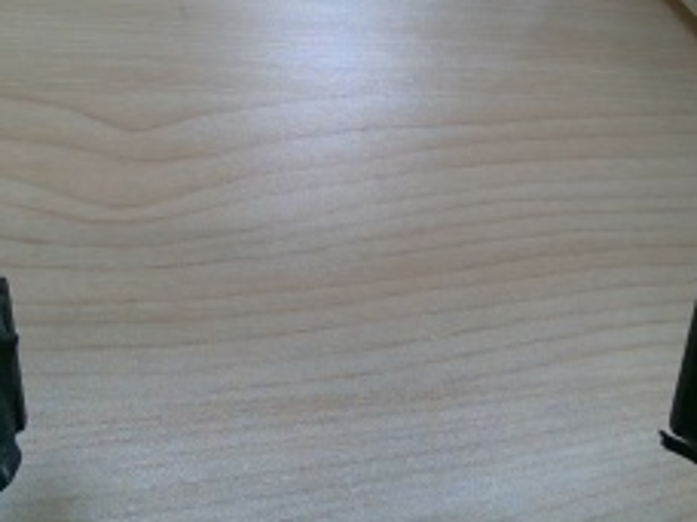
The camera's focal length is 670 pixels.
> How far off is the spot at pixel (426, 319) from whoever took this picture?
~0.143 m
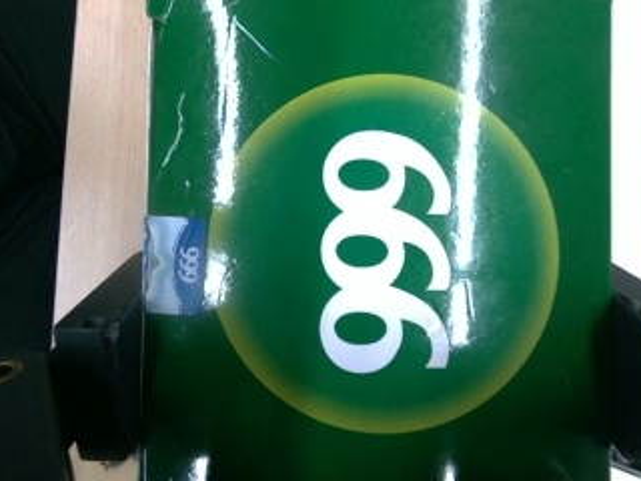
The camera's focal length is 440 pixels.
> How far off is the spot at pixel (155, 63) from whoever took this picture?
~0.075 m
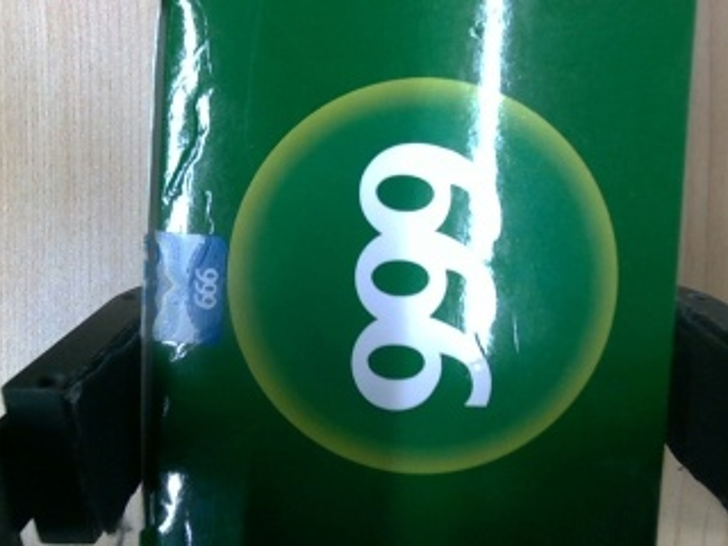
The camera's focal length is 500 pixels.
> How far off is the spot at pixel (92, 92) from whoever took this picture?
~0.141 m
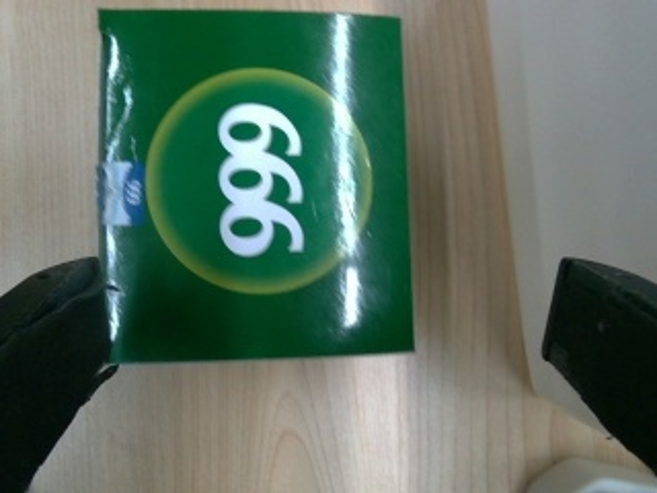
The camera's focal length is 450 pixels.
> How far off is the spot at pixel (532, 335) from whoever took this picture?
~0.187 m
